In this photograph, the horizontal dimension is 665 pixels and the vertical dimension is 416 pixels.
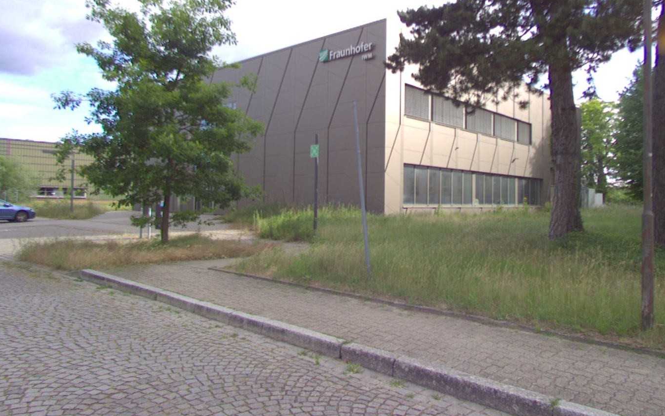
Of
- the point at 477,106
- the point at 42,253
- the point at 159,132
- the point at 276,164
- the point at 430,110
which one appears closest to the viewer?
the point at 477,106

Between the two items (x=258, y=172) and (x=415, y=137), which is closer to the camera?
(x=415, y=137)

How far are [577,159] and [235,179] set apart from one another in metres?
9.28

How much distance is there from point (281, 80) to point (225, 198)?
1753 centimetres

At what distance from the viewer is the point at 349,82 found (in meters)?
25.2

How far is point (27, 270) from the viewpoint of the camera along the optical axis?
1102 cm

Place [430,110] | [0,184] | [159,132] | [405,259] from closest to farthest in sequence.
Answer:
[405,259] → [159,132] → [430,110] → [0,184]

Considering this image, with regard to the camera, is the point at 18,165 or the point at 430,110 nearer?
the point at 430,110

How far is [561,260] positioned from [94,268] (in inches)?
364

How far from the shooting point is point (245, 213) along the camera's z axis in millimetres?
26566

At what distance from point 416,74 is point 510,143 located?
986 inches

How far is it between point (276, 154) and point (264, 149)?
126cm

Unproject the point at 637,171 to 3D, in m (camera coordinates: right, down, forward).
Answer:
(28.37, -3.28, 44.05)

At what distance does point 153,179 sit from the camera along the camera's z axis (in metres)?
11.6

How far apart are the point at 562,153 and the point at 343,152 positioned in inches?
550

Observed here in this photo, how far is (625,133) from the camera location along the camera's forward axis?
1887 inches

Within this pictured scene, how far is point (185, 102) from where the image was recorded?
12707 mm

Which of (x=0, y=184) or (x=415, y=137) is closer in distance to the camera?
(x=415, y=137)

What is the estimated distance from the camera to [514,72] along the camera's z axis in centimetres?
910

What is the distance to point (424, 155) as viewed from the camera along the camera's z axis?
26.1 m

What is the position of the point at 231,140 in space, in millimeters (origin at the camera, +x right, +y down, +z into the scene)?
(-2548, -1667, 12522)

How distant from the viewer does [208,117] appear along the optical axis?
13802 mm

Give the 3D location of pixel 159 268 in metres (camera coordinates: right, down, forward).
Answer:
(-3.52, 1.19, 10.35)
